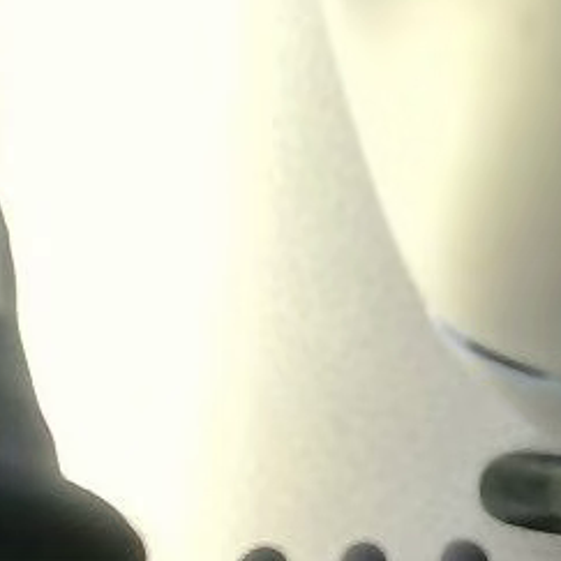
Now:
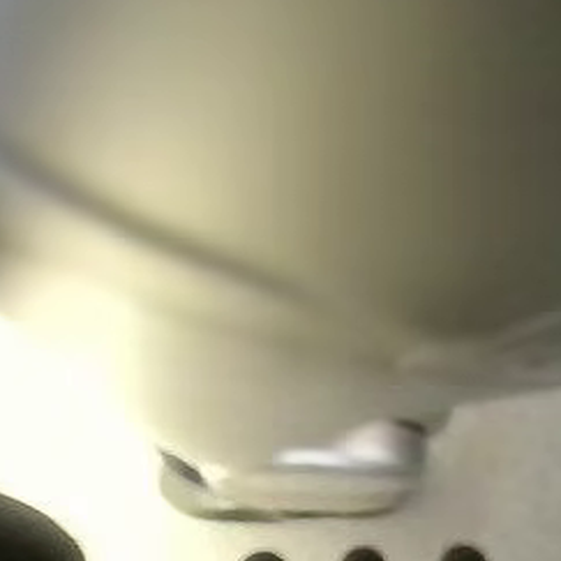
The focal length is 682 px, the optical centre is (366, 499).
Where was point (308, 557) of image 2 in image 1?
out of view
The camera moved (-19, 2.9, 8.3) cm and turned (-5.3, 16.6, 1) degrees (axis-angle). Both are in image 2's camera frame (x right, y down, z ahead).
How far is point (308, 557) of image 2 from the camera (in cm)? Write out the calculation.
In image 1: out of view, so can't triangulate
Depth by eye ≈ 51.5 cm
